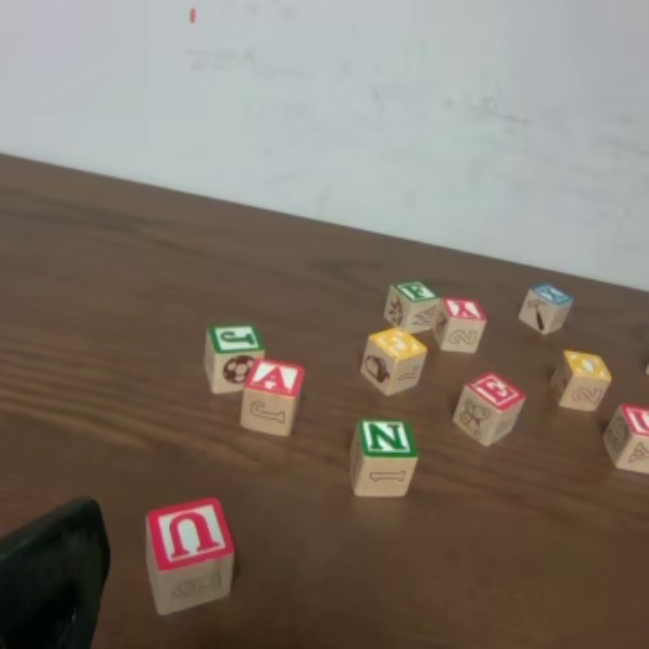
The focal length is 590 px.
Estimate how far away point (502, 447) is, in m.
0.37
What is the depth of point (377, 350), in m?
0.39
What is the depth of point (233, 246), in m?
0.53
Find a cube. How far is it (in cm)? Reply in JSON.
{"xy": [188, 534], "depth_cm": 23.9}
